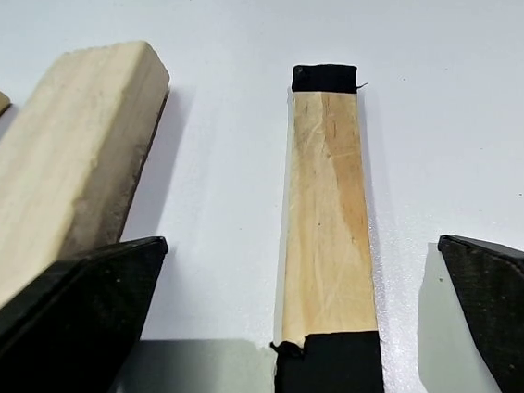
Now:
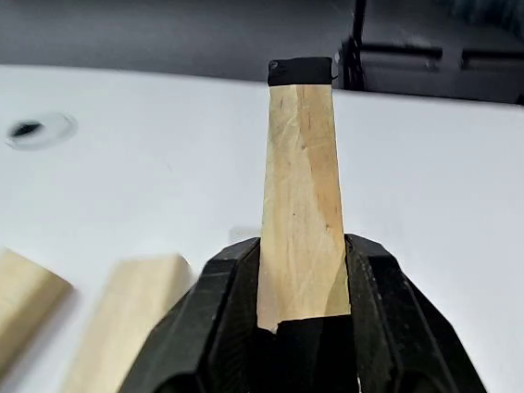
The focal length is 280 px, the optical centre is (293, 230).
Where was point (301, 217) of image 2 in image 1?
moved
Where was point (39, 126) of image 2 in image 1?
out of view
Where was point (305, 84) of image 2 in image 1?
moved
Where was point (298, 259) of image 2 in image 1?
moved
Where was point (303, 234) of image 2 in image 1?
moved
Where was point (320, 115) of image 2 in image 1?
moved
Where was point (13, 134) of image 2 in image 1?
out of view
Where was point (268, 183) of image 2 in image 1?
moved
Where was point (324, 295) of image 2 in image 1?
moved
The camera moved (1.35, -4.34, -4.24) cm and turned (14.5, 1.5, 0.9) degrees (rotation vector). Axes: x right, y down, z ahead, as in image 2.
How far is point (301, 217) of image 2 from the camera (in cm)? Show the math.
In image 1: it moved, so can't triangulate
Estimated depth ≈ 10.1 cm
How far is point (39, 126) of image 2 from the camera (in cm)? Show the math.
In image 1: out of view, so can't triangulate
Estimated depth ≈ 26.4 cm
